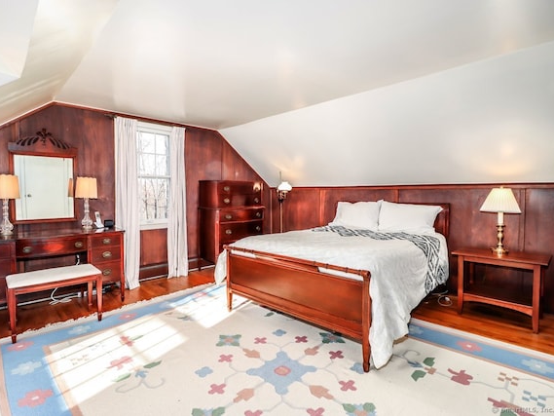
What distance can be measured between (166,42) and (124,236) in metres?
2.44

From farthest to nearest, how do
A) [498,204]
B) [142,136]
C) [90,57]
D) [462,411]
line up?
[142,136] → [498,204] → [90,57] → [462,411]

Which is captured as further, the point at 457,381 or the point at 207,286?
the point at 207,286

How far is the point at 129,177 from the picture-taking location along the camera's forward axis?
13.6 feet

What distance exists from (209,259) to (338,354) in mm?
2863

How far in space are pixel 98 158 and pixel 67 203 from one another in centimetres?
66

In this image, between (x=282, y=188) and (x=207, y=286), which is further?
(x=282, y=188)

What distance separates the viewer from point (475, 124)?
315cm

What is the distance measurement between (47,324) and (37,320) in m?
0.22

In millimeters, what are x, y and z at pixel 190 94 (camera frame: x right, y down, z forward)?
(-913, -1186, 3355)

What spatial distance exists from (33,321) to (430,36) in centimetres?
406

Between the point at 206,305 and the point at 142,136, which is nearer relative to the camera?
the point at 206,305

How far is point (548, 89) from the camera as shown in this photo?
2580mm

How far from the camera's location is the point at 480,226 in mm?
3733

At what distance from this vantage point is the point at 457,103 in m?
3.03

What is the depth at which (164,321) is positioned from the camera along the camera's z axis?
118 inches

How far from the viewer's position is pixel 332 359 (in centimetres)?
238

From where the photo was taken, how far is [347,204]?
466 cm

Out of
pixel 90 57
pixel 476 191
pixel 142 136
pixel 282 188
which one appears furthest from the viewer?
pixel 282 188

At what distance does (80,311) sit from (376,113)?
3.76m

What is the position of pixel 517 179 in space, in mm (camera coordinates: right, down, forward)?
(2511, -295, 3444)

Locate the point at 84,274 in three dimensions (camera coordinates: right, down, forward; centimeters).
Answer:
(-178, 61, 291)

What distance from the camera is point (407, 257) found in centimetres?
278
